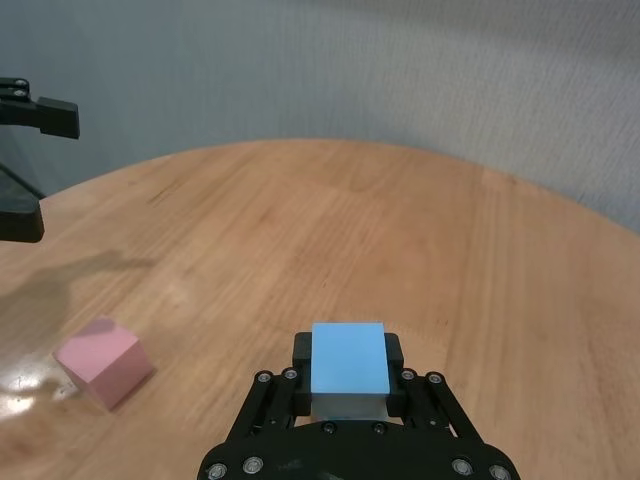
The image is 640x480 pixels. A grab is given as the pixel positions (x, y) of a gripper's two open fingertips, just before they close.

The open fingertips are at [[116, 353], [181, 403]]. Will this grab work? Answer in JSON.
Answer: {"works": false, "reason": "finger_hits_object"}

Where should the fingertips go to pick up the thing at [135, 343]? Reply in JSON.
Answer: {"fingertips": [[46, 356], [178, 385]]}

